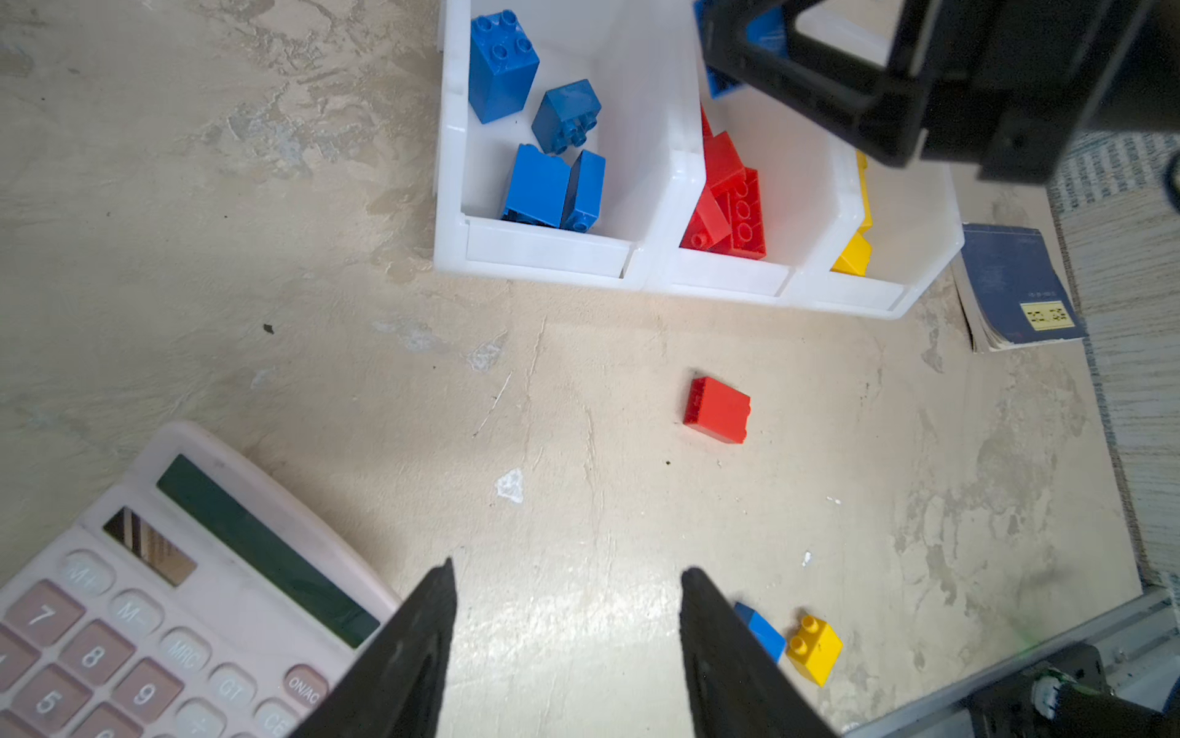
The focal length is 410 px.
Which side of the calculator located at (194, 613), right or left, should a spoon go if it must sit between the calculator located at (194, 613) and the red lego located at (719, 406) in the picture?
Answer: right
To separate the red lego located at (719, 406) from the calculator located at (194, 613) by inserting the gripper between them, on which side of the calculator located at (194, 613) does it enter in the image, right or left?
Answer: right
